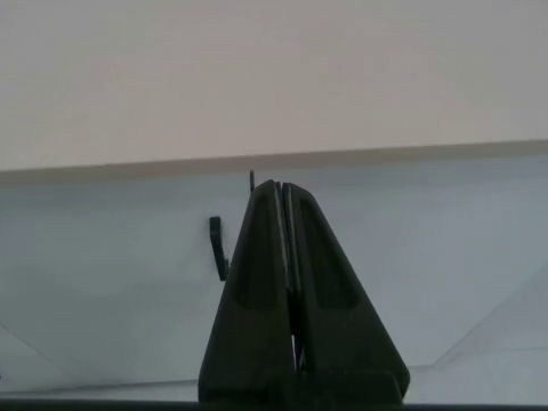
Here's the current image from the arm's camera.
- Is the surface at (403, 345) less than 50 inches away from where the picture was taken?
A) No
B) Yes
- B
- Guess how far the surface at (328, 93) is from the lens.
A) 10.6 inches
B) 15.1 inches
- B
- Tell me the distance between the camera and the surface at (117, 70).
A) 15.8 inches
B) 30.3 inches
- A
- What distance is there between the surface at (403, 345) and the surface at (537, 170)?
A) 18.9 inches
B) 12.2 inches
C) 29.3 inches
D) 45.5 inches
- A
- i need the depth for the surface at (273, 32)
A) 39.3 inches
B) 18.6 inches
- B
- Find the distance between the surface at (537, 170) and the camera.
A) 14.1 inches
B) 60.6 inches
C) 29.2 inches
D) 6.8 inches
- A
- Estimate the distance that separates the surface at (328, 93) and the surface at (117, 70).
A) 13.3 inches
B) 9.2 inches
- B
- Find the depth of the surface at (203, 136).
A) 7.4 inches
B) 13.1 inches
C) 4.2 inches
- B
